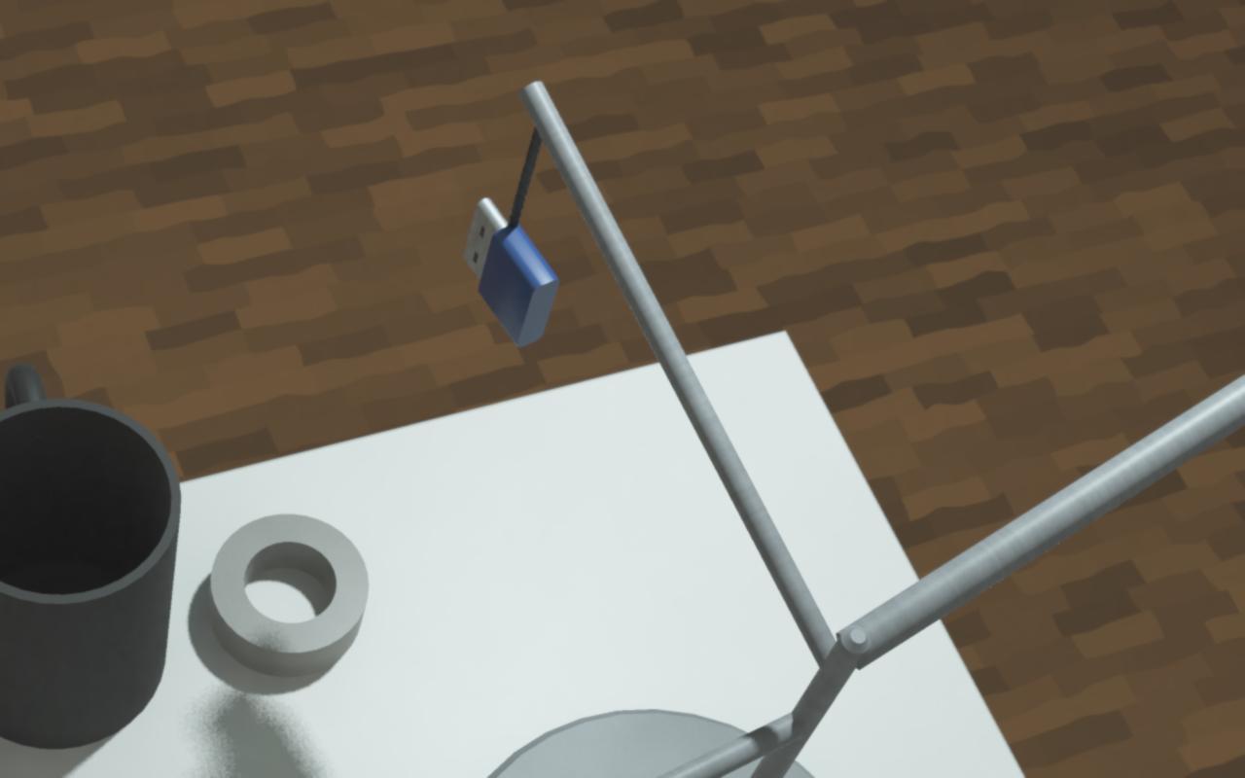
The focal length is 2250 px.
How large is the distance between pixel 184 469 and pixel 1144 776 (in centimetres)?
81.7

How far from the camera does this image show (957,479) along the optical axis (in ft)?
6.423

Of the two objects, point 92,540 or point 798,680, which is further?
point 798,680

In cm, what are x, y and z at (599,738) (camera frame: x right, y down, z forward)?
(-0.8, 12.1, 77.7)

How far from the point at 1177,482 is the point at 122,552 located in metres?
1.408

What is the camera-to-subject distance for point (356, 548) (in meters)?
0.792

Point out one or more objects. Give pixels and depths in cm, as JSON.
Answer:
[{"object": "mug", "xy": [81, 539], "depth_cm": 76.9}]

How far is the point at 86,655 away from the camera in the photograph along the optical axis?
69.6 cm

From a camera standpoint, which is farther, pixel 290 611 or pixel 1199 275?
pixel 1199 275

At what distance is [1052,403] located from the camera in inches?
79.82

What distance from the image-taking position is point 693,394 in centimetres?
60.0

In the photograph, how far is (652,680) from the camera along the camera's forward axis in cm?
81.0

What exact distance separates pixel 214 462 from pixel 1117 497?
4.267ft

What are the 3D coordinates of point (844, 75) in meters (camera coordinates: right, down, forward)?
(0.217, -0.307, 2.198)

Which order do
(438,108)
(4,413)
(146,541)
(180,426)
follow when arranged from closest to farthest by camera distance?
(4,413) < (146,541) < (180,426) < (438,108)

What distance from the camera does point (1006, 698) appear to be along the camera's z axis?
1.846m

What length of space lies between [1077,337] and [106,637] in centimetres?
150.6

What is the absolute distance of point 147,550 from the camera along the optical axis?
2.463ft
